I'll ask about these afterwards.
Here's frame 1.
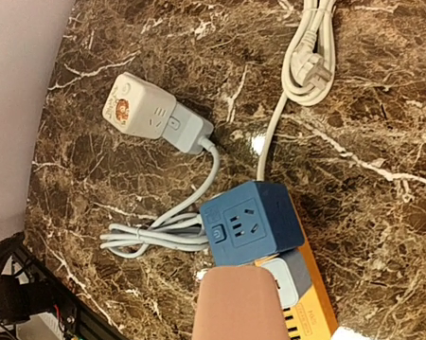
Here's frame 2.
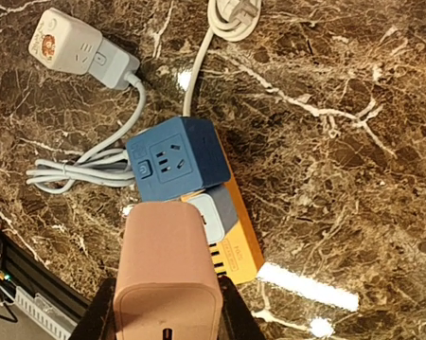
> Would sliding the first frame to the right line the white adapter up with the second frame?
No.
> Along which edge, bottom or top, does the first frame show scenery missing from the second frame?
Top.
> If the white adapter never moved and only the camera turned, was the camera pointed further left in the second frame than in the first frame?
No.
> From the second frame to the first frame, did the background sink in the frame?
Yes.
